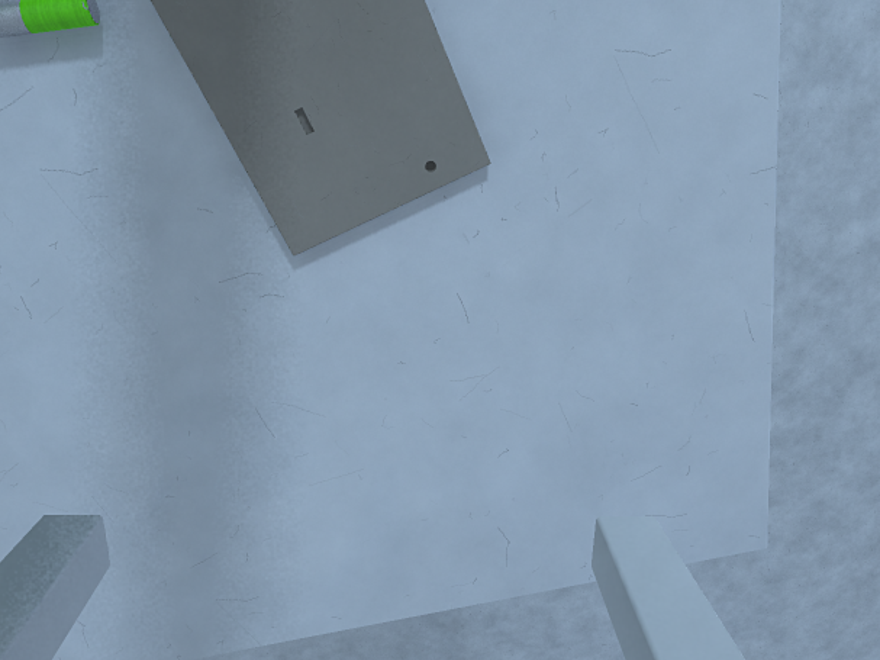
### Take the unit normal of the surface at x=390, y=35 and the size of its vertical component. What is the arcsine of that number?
About 90 degrees

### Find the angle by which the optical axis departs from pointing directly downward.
About 25 degrees

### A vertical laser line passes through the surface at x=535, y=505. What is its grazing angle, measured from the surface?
About 90 degrees

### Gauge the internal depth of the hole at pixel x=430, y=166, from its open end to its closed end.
About 0.4cm

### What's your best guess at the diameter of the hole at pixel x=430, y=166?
About 0.6cm

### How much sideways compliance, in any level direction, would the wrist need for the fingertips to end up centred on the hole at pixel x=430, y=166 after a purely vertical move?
About 3.7cm

